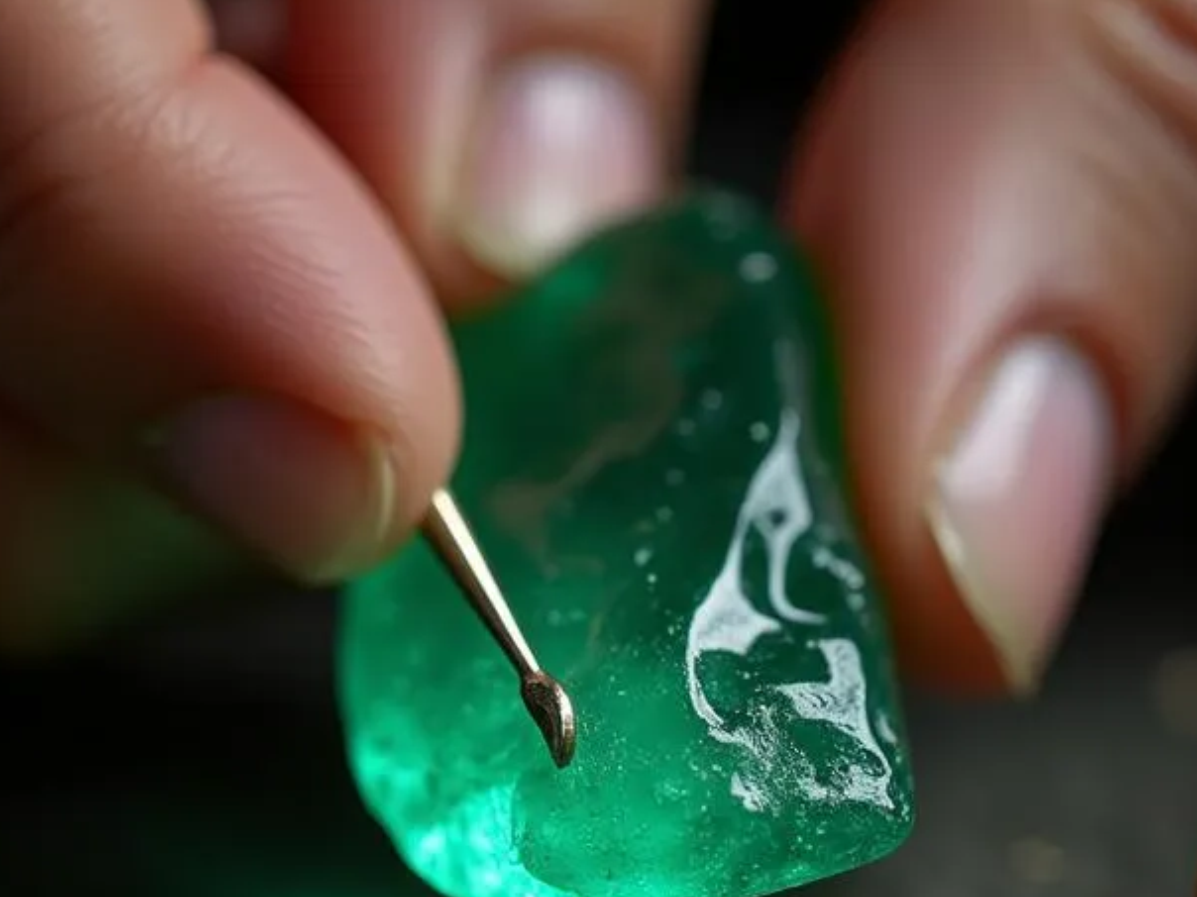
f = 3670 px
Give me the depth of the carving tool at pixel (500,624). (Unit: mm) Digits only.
146
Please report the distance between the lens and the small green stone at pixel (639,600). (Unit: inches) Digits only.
5.7
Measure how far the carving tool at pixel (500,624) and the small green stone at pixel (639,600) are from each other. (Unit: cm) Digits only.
0.6
